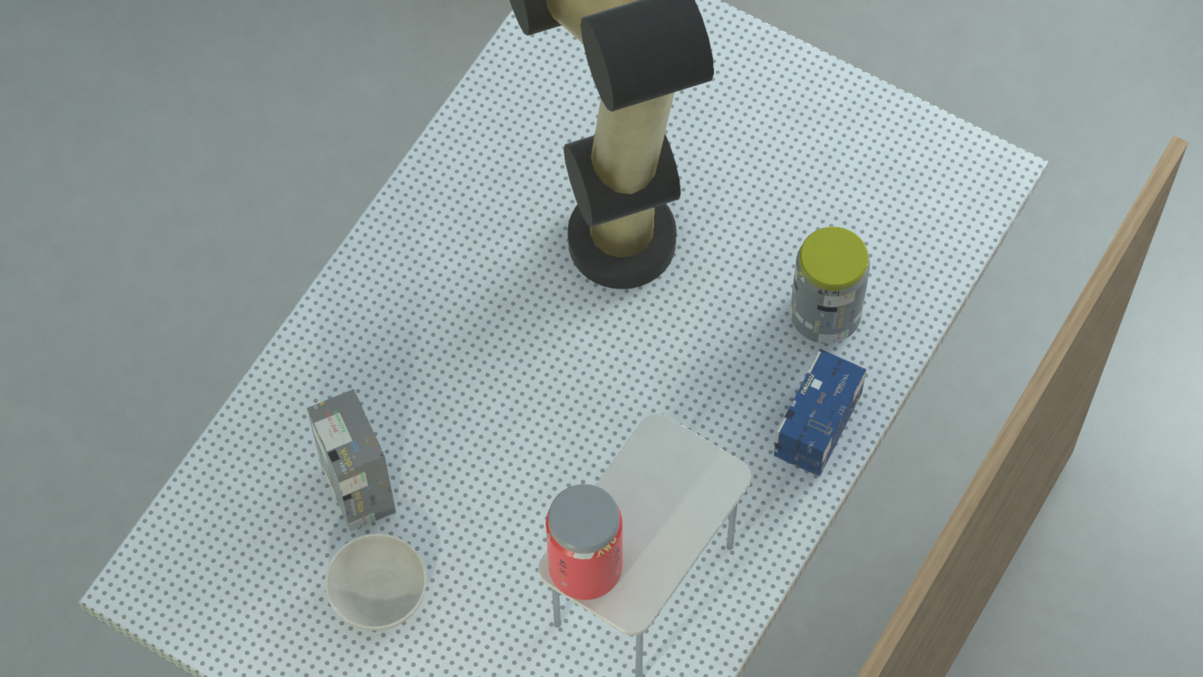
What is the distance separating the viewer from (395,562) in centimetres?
313.2

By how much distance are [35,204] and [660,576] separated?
1.71 metres

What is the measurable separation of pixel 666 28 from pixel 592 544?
0.55 meters

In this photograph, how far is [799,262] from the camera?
316.3 centimetres

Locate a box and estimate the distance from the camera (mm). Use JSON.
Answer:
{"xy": [819, 412], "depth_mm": 3151}

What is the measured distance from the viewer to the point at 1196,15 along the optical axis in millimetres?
4386

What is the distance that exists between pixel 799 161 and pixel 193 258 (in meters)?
1.21

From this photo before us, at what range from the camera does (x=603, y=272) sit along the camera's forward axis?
3.28 metres

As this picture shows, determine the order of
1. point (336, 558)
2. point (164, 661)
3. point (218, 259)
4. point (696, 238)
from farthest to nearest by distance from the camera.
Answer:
point (218, 259) → point (164, 661) → point (696, 238) → point (336, 558)

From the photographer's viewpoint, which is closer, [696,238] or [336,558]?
[336,558]

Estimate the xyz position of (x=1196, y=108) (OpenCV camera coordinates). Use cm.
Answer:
(97.2, -37.5, 430.5)

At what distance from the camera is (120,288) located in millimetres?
4171

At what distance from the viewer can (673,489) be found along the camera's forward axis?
297.1cm

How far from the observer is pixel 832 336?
3.25 metres

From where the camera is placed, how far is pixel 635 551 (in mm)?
2938

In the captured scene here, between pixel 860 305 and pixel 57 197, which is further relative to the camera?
pixel 57 197

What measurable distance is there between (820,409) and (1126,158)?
51.65 inches

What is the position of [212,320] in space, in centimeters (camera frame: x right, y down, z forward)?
(-61.1, -2.9, 414.5)
